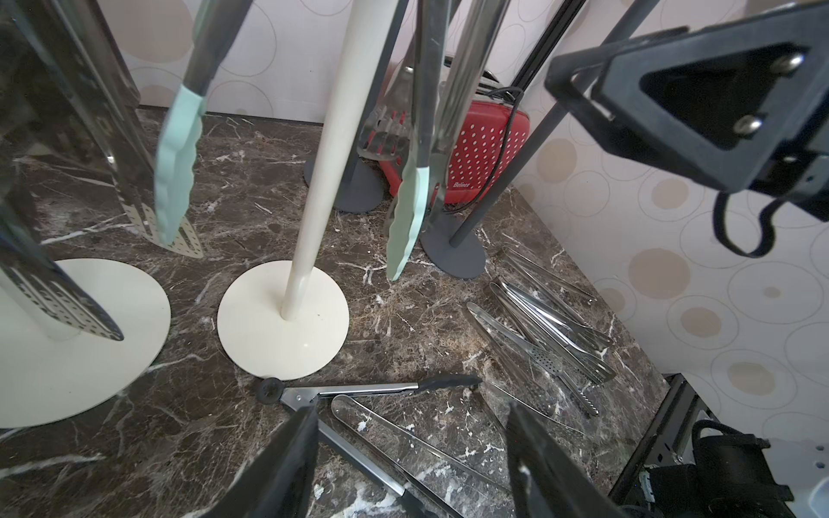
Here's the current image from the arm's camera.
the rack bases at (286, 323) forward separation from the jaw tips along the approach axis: 8 inches
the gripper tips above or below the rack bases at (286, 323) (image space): below
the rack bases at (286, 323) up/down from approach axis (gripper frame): down 5 inches
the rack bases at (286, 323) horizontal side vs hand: left
